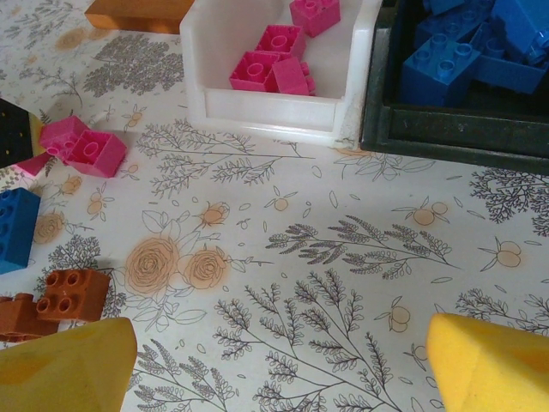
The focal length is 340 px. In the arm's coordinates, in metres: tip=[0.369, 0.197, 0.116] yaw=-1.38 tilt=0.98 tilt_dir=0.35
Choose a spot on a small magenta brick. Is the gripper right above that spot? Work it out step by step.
Small magenta brick: pixel (315, 16)
Where the gripper would land: (324, 363)
Gap right in the image ≈ 0.018 m (measured parallel to the ground, though from here the point appears left of the landing spot)
Gap up in the image ≈ 0.257 m
Image right, in the arm's axes = (cos(yaw), sin(yaw)) = (cos(-1.38), sin(-1.38)) = (0.190, -0.982)
Image up, in the arm's axes = (-sin(yaw), cos(yaw)) = (0.982, 0.190)
Move = gap right × image right + gap up × image up = 0.018 × (0.190, -0.982) + 0.257 × (0.982, 0.190) = (0.256, 0.031) m
Target = tip + move = (0.369, 0.197) + (0.256, 0.031) = (0.625, 0.228) m
Distance to move = √(0.256² + 0.031²) = 0.258 m
Lined up (within 0.02 m)? 0.258 ≥ 0.02, so no
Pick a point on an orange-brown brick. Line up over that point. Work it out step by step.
Orange-brown brick: pixel (75, 296)
Where the gripper would land: (324, 363)
Gap right in the image ≈ -0.151 m
Gap up in the image ≈ 0.041 m
Image right, in the arm's axes = (cos(yaw), sin(yaw)) = (cos(-1.38), sin(-1.38)) = (0.190, -0.982)
Image up, in the arm's axes = (-sin(yaw), cos(yaw)) = (0.982, 0.190)
Move = gap right × image right + gap up × image up = -0.151 × (0.190, -0.982) + 0.041 × (0.982, 0.190) = (0.012, 0.156) m
Target = tip + move = (0.369, 0.197) + (0.012, 0.156) = (0.381, 0.353) m
Distance to move = √(0.012² + 0.156²) = 0.156 m
Lined up before moving (within 0.02 m)? 0.156 ≥ 0.02, so no
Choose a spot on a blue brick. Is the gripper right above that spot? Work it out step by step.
Blue brick: pixel (20, 203)
Where the gripper would land: (324, 363)
Gap right in the image ≈ -0.226 m
Gap up in the image ≈ 0.119 m
Image right, in the arm's axes = (cos(yaw), sin(yaw)) = (cos(-1.38), sin(-1.38)) = (0.190, -0.982)
Image up, in the arm's axes = (-sin(yaw), cos(yaw)) = (0.982, 0.190)
Move = gap right × image right + gap up × image up = -0.226 × (0.190, -0.982) + 0.119 × (0.982, 0.190) = (0.074, 0.245) m
Target = tip + move = (0.369, 0.197) + (0.074, 0.245) = (0.443, 0.442) m
Distance to move = √(0.074² + 0.245²) = 0.256 m
Lined up (within 0.02 m)? 0.256 ≥ 0.02, so no
